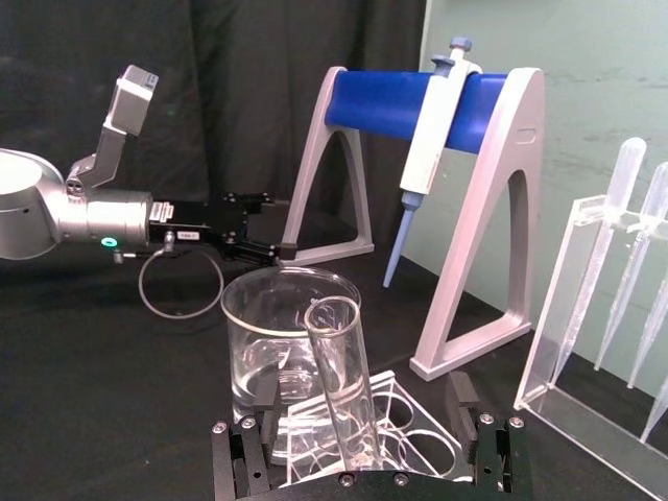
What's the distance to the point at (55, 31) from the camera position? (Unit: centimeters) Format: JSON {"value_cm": 66.2}
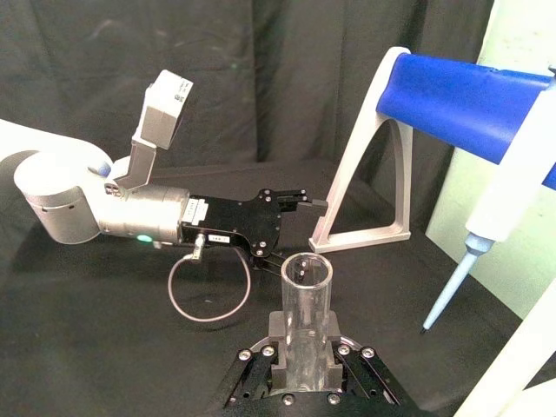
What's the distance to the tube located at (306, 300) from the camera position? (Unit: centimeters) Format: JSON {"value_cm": 12.2}
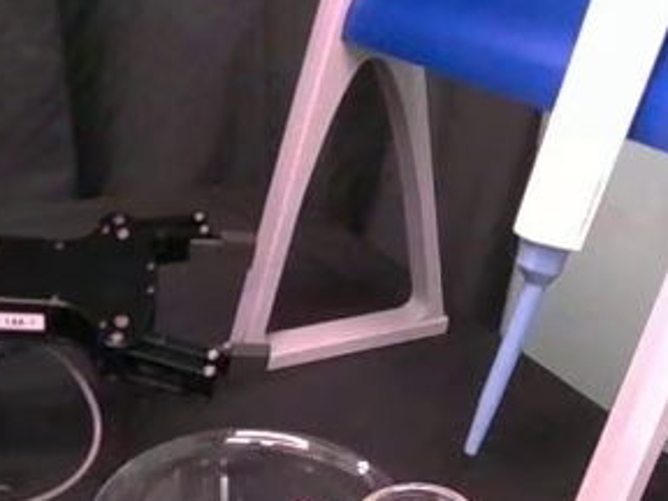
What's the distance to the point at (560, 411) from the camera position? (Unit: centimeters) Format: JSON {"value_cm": 57.5}
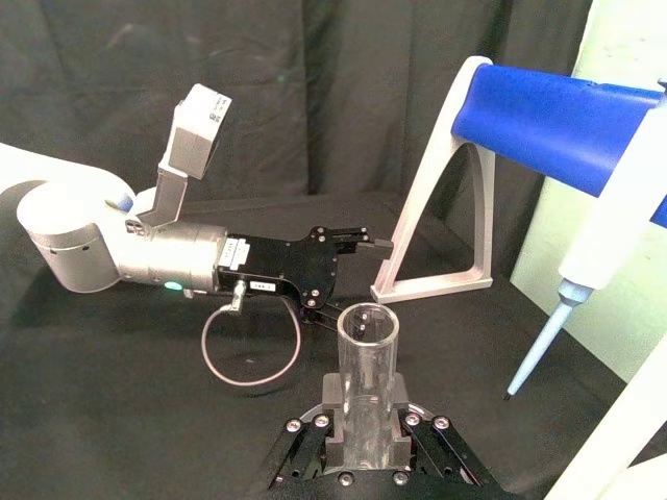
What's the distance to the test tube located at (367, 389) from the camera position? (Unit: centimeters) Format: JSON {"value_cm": 13.2}
